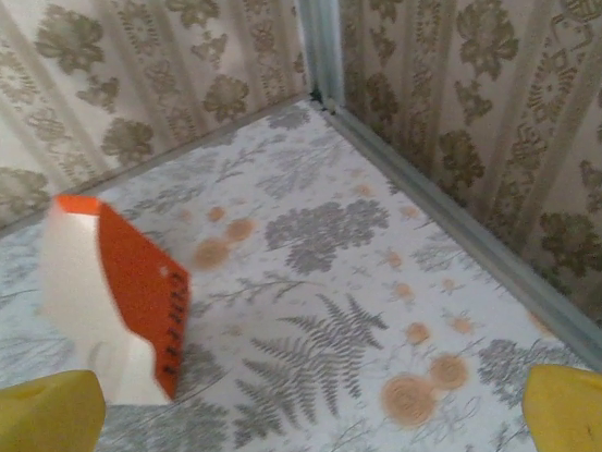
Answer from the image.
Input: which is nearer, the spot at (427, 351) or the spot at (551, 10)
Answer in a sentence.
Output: The spot at (551, 10) is closest.
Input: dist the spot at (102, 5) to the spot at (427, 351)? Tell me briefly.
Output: Roughly 46.7 cm.
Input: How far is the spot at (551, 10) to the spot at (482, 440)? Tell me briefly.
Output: Approximately 30.8 cm.
